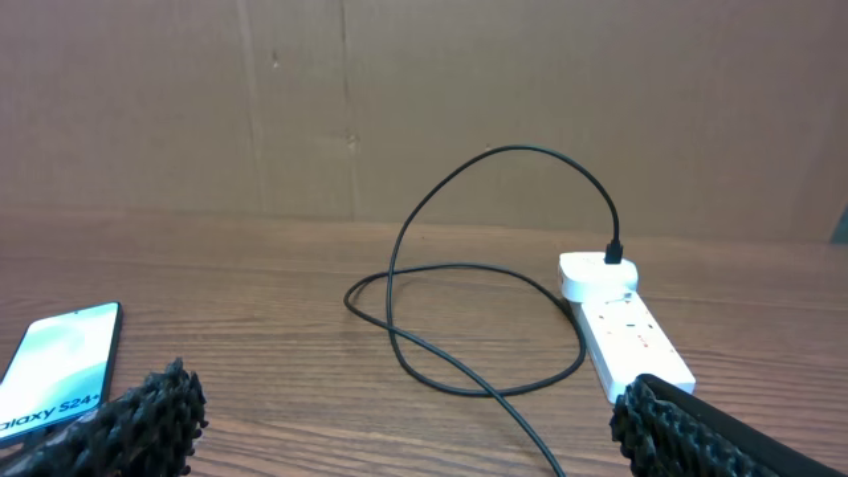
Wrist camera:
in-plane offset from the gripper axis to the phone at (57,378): left 29.3cm and down 17.5cm
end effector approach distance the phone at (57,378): 19.0cm
